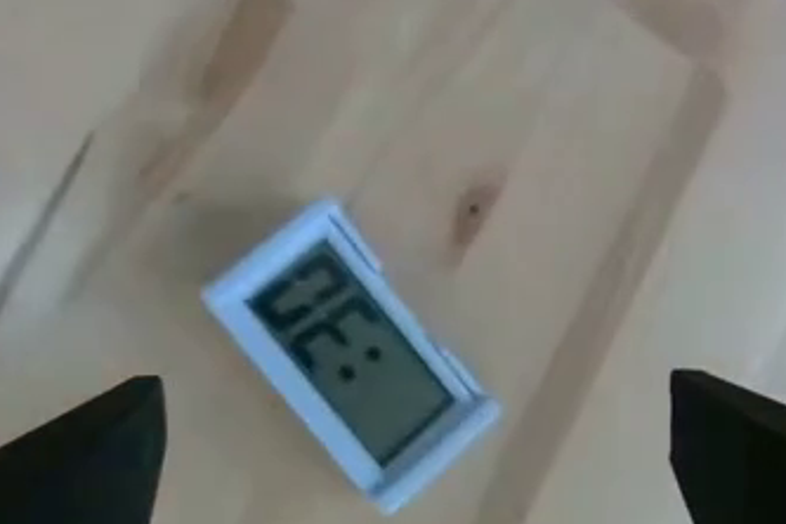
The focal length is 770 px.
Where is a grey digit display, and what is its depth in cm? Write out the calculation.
Position in the image: (348, 348)
Endpoints: (285, 273), (418, 432)
Size in pixels = √((418 - 285)² + (432 - 273)²) = 207 px
Actual size ≈ 4.5 cm
Depth = focal length × actual size / size in pixels = 770 × 4.5 / 207 = 16.7 cm
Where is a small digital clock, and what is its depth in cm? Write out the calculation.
Position in the image: (383, 395)
Endpoints: (264, 244), (444, 469)
Size in pixels = √((444 - 264)² + (469 - 244)²) = 288 px
Actual size ≈ 6.1 cm
Depth = focal length × actual size / size in pixels = 770 × 6.1 / 288 = 16.3 cm
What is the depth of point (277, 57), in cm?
17.6
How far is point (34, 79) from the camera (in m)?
0.164
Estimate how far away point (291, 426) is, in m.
0.175
